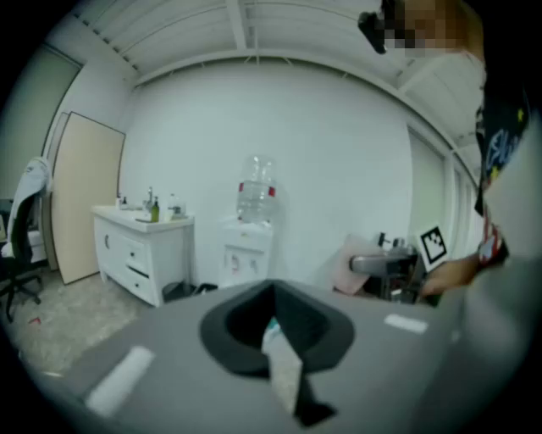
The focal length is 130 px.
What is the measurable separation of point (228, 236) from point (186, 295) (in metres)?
0.782

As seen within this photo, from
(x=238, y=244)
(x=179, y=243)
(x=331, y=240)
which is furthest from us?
(x=331, y=240)

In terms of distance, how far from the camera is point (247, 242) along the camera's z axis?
27.89 inches

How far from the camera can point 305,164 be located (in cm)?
105.0

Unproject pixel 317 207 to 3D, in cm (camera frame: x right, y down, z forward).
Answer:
(39.0, -8.0, 107.6)

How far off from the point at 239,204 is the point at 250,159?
0.982 feet

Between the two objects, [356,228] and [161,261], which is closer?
[161,261]

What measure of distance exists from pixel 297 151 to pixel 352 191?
0.635 metres

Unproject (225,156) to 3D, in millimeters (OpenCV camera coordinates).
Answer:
(-403, -521, 1012)

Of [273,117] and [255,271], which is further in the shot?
[273,117]

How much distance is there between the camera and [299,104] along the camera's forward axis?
3.328 ft

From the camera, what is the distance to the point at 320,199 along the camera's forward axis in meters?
1.073

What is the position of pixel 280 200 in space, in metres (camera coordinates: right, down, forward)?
(0.071, -0.134, 1.062)

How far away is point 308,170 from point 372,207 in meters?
0.768

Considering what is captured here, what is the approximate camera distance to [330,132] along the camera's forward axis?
3.415 feet

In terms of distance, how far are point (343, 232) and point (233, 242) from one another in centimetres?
97.3

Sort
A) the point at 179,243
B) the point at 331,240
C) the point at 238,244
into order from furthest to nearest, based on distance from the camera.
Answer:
1. the point at 331,240
2. the point at 179,243
3. the point at 238,244

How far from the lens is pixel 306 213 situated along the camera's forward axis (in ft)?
3.528

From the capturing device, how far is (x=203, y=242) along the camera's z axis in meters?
1.029

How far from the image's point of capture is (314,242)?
3.582 feet

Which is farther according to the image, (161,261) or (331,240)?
(331,240)

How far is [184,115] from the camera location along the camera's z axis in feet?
3.142

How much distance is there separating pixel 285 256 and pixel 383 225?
1123 millimetres
